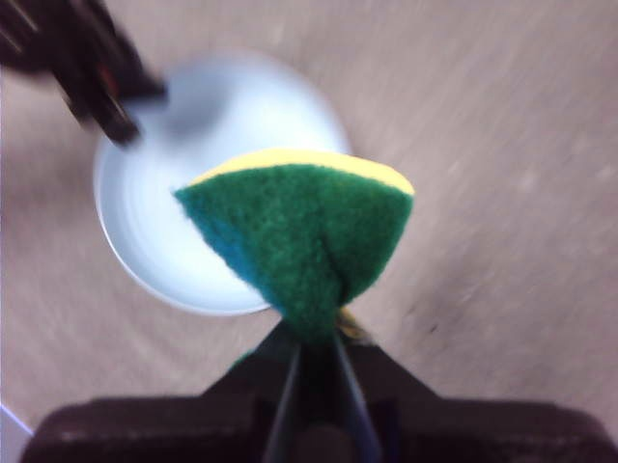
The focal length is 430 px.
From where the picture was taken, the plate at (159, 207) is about 40.6 centimeters away.
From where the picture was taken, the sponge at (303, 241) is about 9.8 centimeters away.
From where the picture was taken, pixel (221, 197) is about 10.0 centimeters away.
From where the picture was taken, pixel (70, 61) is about 29.3 centimeters away.
